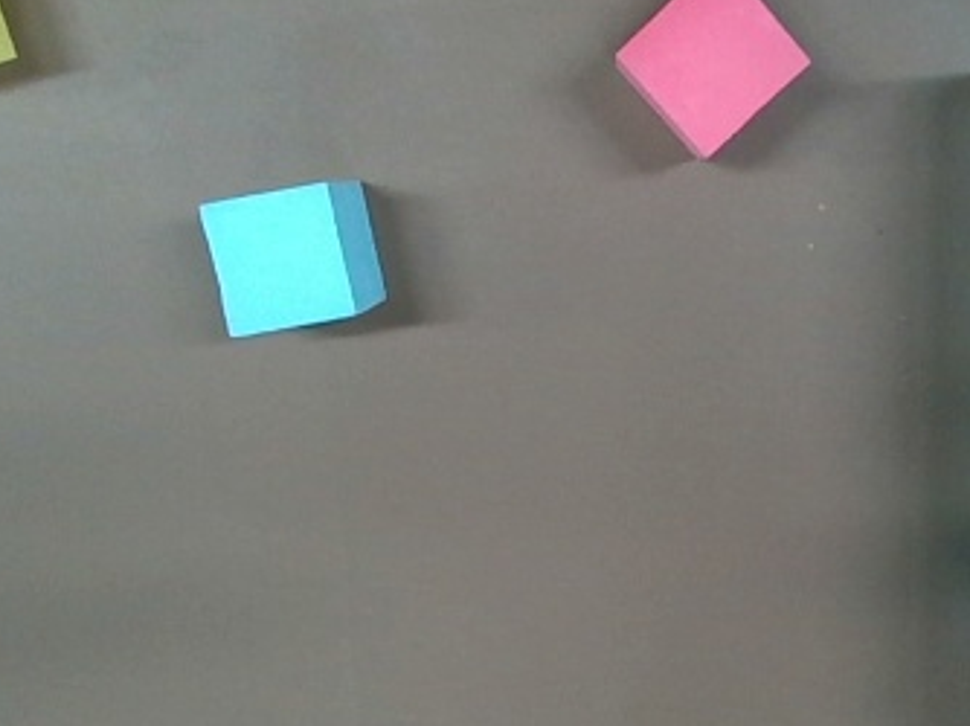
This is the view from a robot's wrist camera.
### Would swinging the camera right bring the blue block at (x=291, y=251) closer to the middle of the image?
no

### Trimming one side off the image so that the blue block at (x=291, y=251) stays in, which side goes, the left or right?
right

